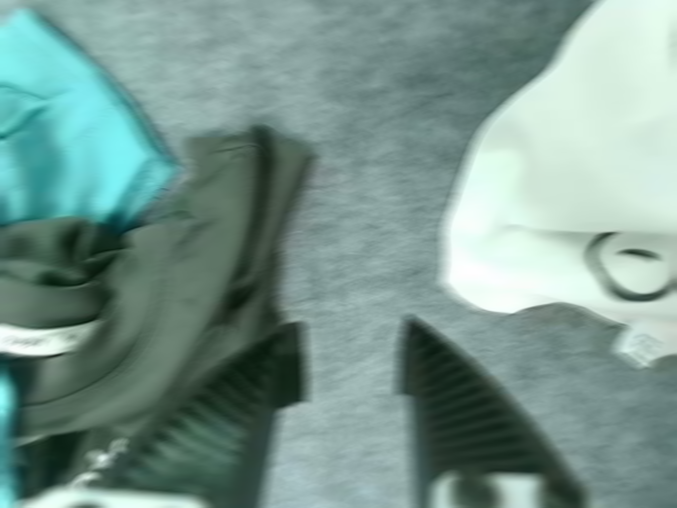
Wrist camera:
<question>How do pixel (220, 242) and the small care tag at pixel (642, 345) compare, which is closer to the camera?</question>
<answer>the small care tag at pixel (642, 345)</answer>
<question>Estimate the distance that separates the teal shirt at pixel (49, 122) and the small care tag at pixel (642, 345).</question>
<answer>9.3 inches</answer>
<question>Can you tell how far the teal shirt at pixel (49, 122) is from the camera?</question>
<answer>8.3 inches</answer>
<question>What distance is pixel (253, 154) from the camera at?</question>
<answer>7.9 inches</answer>
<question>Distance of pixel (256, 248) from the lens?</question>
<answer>8.4 inches</answer>
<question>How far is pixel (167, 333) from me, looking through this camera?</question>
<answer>8.1 inches</answer>
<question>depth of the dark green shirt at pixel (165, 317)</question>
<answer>8.1 inches</answer>
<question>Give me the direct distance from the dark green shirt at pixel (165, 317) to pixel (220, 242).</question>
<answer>1.5 inches</answer>
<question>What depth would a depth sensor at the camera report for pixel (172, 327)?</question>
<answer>8.0 inches</answer>
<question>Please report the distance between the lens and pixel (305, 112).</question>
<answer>8.4 inches</answer>
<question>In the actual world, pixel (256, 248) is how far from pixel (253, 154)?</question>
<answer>1.5 inches</answer>
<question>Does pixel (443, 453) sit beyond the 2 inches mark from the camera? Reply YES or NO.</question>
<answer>YES</answer>
